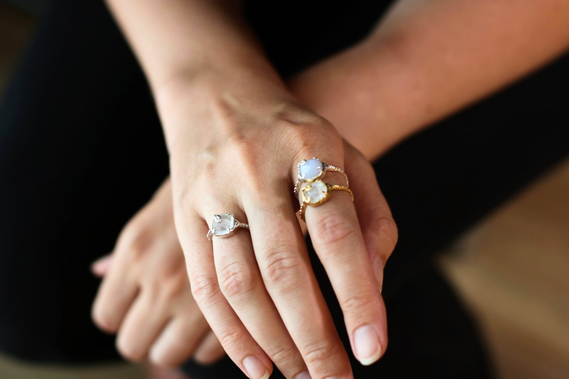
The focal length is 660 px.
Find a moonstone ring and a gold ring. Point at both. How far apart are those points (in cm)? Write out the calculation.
Moonstone ring: at (315, 172), depth ≈ 26.1 cm
Gold ring: at (318, 194), depth ≈ 25.8 cm
Difference across the image ≈ 0.9 cm
Depth difference = 26.1 − 25.8 = 0.3 cm
Distance = √(difference across the image² + depth difference²) = √(0.9² + 0.3²) = 0.9 cm
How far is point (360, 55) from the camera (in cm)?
36.1
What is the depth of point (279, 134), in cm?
28.5
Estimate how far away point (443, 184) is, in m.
0.38
